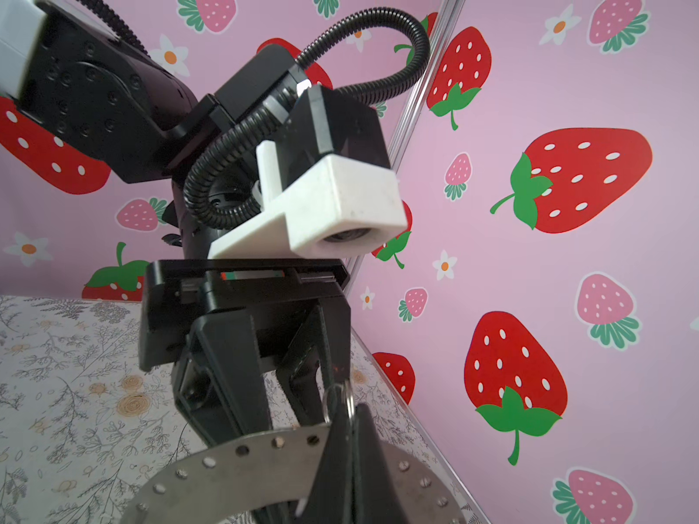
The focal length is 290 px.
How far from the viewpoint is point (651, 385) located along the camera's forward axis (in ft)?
1.193

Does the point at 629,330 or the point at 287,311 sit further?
the point at 629,330

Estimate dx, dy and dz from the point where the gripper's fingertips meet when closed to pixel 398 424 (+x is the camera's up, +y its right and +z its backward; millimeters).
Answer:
(-248, 96, -483)

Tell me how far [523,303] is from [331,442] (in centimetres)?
52.1

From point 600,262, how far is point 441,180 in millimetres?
348

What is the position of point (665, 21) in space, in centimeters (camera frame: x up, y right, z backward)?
(31.7, 44.4, -39.8)

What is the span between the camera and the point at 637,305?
384 mm

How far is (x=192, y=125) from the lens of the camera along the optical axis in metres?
0.170

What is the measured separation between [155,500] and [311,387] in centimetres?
8.4

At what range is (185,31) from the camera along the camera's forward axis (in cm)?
52.4

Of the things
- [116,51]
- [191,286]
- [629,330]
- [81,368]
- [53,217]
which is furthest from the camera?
[53,217]

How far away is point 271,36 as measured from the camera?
581 millimetres

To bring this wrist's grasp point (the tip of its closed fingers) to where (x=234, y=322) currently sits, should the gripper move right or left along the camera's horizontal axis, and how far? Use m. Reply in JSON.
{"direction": "left", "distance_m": 0.047}

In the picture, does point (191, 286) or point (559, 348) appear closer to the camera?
point (191, 286)

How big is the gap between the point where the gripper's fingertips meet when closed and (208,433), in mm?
75

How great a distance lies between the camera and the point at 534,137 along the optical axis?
20.55 inches

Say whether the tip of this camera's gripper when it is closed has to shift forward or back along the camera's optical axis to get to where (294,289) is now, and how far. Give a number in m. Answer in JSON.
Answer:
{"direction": "forward", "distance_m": 0.050}

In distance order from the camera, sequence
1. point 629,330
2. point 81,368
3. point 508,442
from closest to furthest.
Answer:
point 629,330
point 81,368
point 508,442

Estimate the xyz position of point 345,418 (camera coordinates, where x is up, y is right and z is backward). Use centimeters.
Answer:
(-4.2, -0.1, -8.5)

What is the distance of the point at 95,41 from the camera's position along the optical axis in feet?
0.492

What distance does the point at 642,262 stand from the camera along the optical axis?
38.5cm

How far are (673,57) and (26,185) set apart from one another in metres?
1.015

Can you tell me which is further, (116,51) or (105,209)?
(105,209)

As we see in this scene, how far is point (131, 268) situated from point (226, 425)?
65.0 cm

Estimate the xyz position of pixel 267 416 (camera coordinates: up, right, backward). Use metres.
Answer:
(-0.055, -0.031, -0.113)

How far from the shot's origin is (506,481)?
48.0cm

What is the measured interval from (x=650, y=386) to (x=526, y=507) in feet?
0.814
